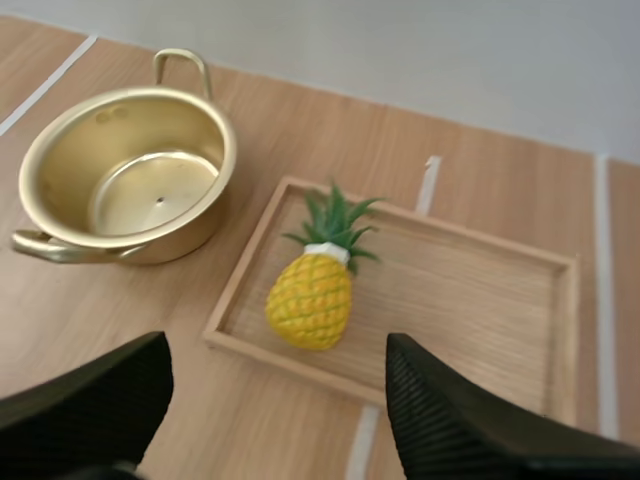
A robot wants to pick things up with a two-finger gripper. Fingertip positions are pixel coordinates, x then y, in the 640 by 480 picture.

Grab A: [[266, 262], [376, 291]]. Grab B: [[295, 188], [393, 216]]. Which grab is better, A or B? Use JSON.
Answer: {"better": "A", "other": "off_balance"}

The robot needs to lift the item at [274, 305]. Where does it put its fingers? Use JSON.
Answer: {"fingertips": [[283, 263], [359, 276]]}

